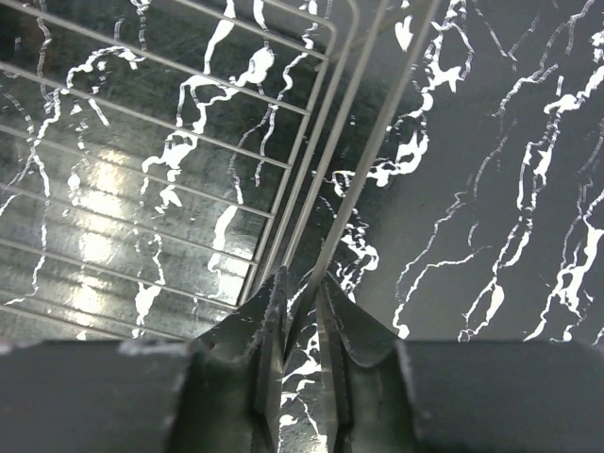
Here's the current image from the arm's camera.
**Could you estimate how far the surface at (323, 184) is from the camera?**
Approximately 234 mm

**How far is the surface at (210, 316) located from the surface at (301, 214)?**
Approximately 93 mm

**the surface at (70, 318) further than 490 mm from cam**
No

**The surface at (210, 316) is how far from the camera?**
Approximately 250 mm

**Tell me how far it is between the surface at (323, 184) and the surface at (70, 318).**
Approximately 189 mm

**distance camera the surface at (170, 28)**
Approximately 206 mm

**Which one is more in the foreground, the surface at (17, 191) or the surface at (175, 425)?**
The surface at (175, 425)

**Measure how far the surface at (175, 425) and the surface at (170, 28) are from each other.**
Approximately 222 mm

